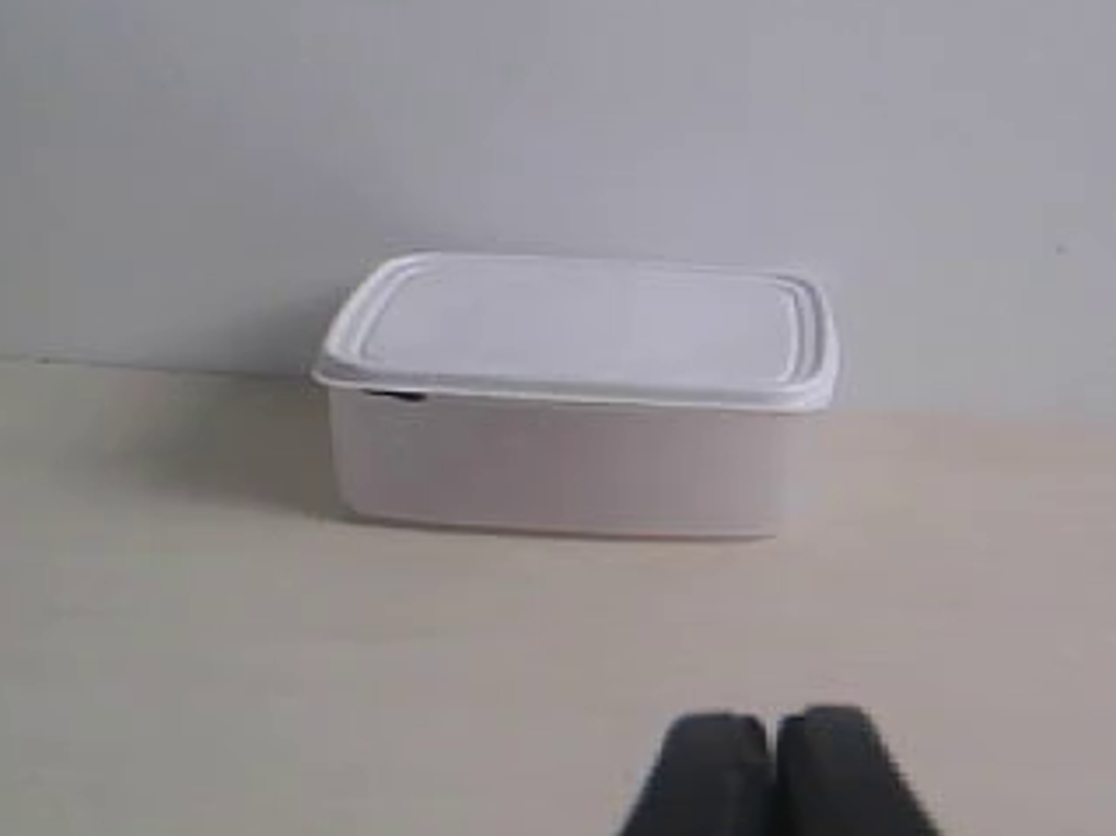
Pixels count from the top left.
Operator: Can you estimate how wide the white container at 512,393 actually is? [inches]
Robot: 6.9 in.
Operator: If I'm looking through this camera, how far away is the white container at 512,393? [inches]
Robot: 23.7 in.
